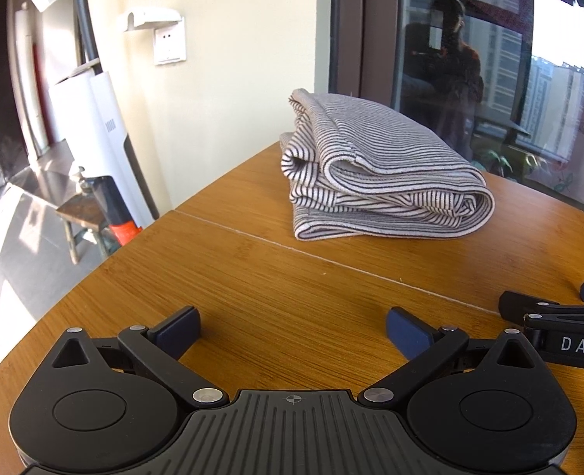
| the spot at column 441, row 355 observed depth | 0.07 metres |
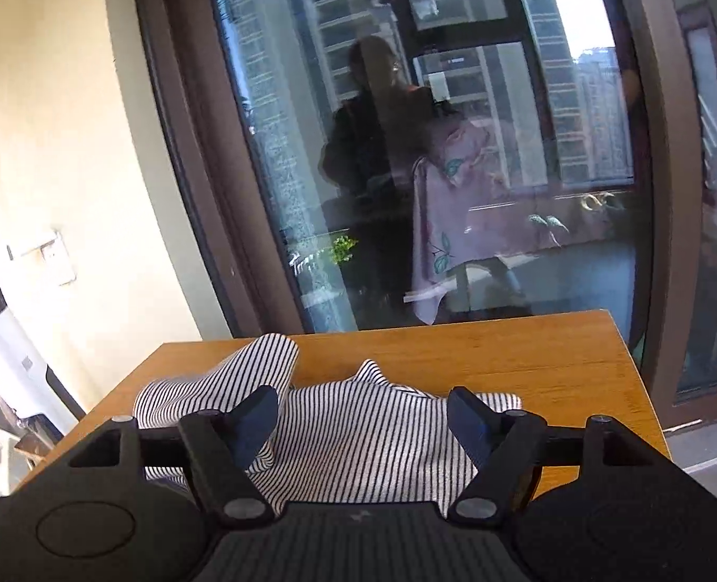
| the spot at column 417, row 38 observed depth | 0.53 metres |
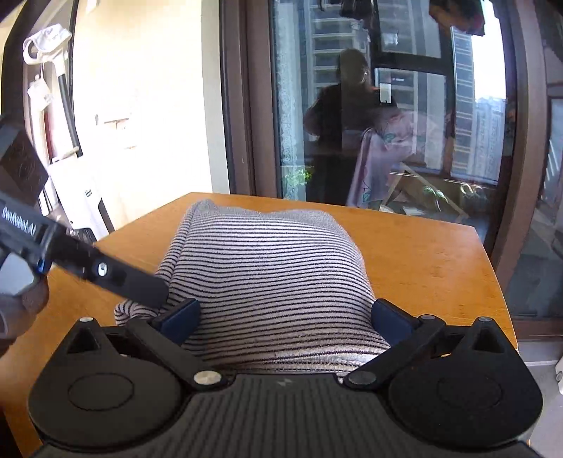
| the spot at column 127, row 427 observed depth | 0.04 metres |
